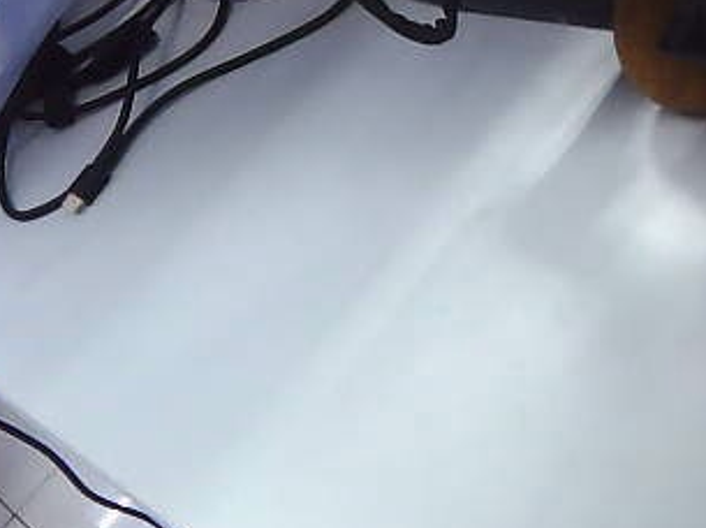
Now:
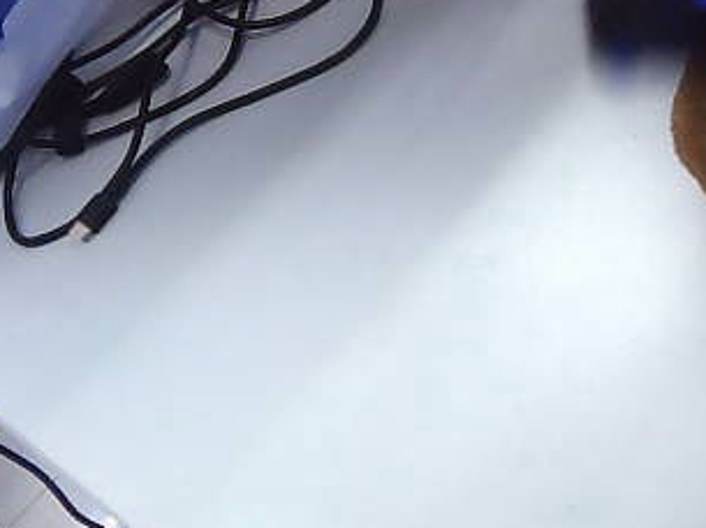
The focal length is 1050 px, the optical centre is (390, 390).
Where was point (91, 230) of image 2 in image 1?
[84, 201]
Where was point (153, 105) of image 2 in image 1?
[142, 72]
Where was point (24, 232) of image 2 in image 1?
[17, 206]
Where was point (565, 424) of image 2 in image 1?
[566, 378]
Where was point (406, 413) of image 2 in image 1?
[405, 372]
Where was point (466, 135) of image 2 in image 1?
[458, 90]
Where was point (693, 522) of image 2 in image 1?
[696, 470]
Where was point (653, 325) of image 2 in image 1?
[652, 274]
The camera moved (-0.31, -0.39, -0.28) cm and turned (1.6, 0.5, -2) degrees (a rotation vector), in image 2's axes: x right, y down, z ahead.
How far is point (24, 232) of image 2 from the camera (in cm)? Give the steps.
Match in image 1: (17, 206)
Lens distortion: small
Corrected for the turn = (17, 206) rotated by (-1.6, -0.5, 2) degrees = (15, 223)
Shift in x = 15 - 24 = -9 px, too small to triangulate
Estimated depth ≈ 51.4 cm
